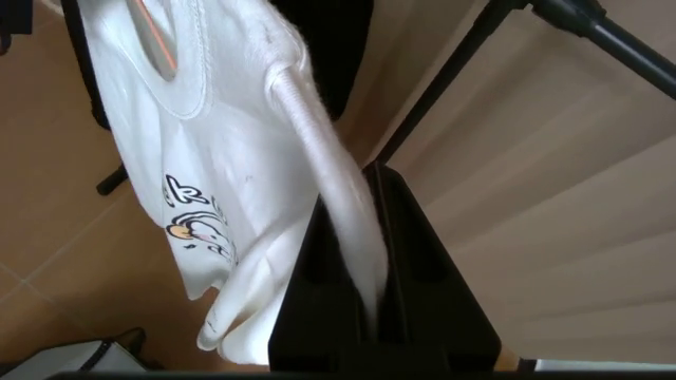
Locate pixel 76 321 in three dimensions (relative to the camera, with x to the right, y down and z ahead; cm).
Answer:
(-79.3, 40.1, 103.7)

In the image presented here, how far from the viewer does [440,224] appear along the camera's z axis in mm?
980

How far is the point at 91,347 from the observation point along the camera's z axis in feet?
2.751

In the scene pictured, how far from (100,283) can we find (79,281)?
61 mm

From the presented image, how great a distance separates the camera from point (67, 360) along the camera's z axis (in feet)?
2.656

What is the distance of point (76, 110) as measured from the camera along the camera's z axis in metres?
1.337

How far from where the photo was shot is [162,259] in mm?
1193

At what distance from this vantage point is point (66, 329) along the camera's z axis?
102.0cm

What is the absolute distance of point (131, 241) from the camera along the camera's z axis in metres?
1.186

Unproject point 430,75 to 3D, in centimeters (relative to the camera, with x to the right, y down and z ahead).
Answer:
(19.1, -23.2, 68.3)

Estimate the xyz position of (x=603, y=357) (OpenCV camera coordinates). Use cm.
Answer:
(79.7, 49.4, 99.8)

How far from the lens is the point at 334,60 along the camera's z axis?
76.7 cm

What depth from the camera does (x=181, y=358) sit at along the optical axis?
107.2 cm
